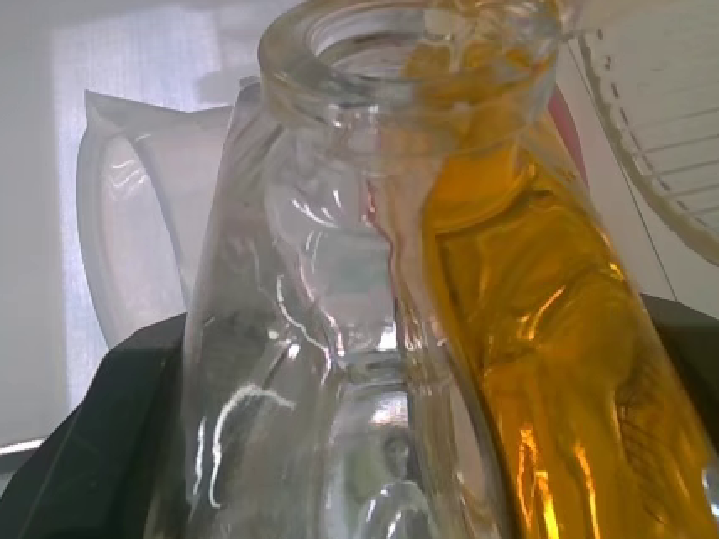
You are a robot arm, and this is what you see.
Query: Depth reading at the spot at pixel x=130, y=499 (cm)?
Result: Depth: 6.1cm.
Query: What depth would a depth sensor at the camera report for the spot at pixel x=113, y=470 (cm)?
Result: Somewhere near 6.1cm.
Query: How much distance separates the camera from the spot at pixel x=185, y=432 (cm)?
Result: About 6.8cm.
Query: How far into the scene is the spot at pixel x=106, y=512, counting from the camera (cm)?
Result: I'd estimate 5.9cm.
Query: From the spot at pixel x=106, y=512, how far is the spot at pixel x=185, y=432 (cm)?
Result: Approximately 1.2cm.
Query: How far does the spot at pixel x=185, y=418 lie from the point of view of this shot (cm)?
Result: That's 6.9cm.
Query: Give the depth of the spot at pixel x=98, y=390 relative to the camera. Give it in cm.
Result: That's 6.8cm.
